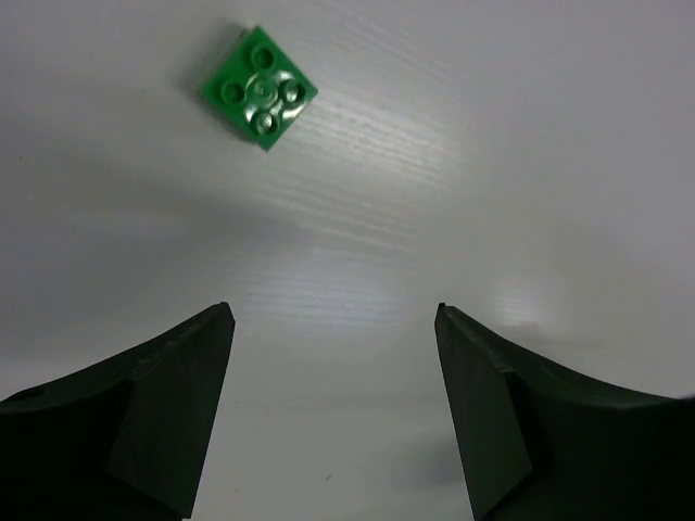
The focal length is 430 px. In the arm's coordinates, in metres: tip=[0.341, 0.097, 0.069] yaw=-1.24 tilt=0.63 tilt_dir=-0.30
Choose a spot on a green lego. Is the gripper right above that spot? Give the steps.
Green lego: pixel (258, 89)
Where the gripper would land: (285, 257)
Gap right in the image ≈ -0.011 m
Gap up in the image ≈ 0.073 m
Image right, in the arm's axes = (cos(yaw), sin(yaw)) = (cos(-1.24), sin(-1.24)) = (0.325, -0.946)
Image up, in the arm's axes = (-sin(yaw), cos(yaw)) = (0.946, 0.325)
Move = gap right * image right + gap up * image up = -0.011 * (0.325, -0.946) + 0.073 * (0.946, 0.325) = (0.065, 0.034) m
New position = tip + move = (0.341, 0.097) + (0.065, 0.034) = (0.406, 0.131) m
Length of the move = sqrt(0.065^2 + 0.034^2) = 0.073 m
Lined up (within 0.02 m)? 0.073 >= 0.02, so no
